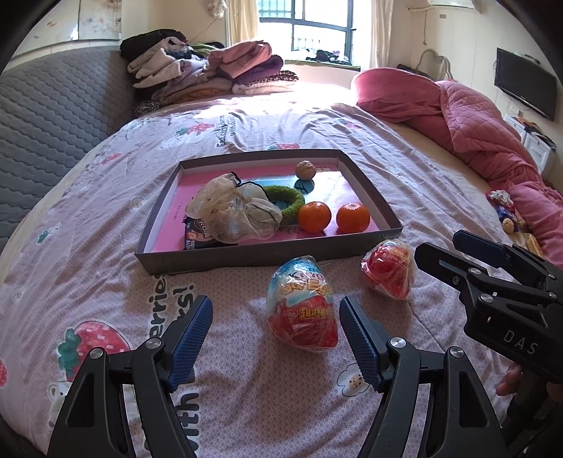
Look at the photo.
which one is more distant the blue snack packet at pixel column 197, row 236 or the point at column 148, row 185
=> the point at column 148, row 185
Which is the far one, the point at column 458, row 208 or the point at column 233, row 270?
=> the point at column 458, row 208
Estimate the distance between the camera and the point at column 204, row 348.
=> approximately 15.8cm
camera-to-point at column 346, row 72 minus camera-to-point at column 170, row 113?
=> approximately 140.7cm
